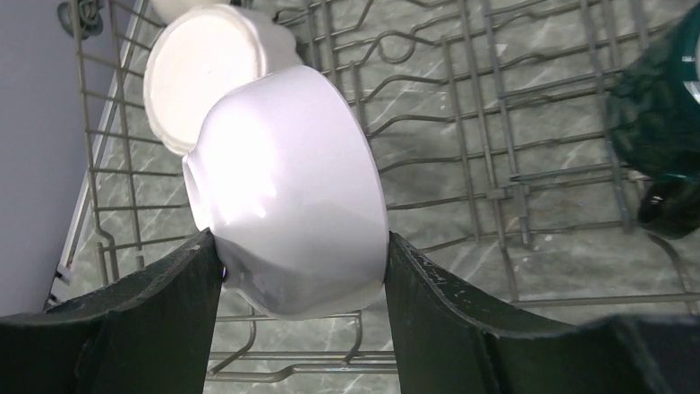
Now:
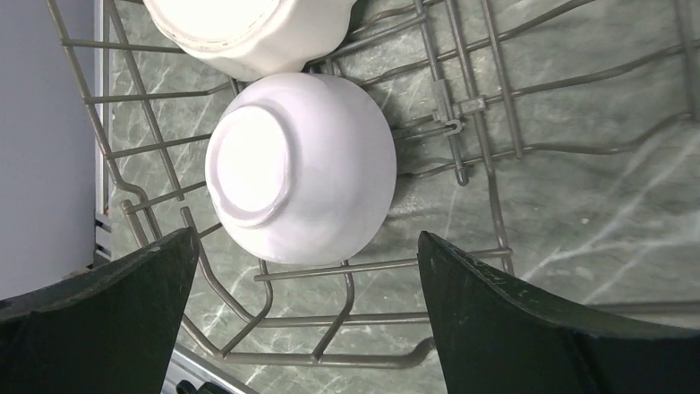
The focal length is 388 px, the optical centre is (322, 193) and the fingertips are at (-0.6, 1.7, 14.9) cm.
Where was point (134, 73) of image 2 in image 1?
[126, 155]
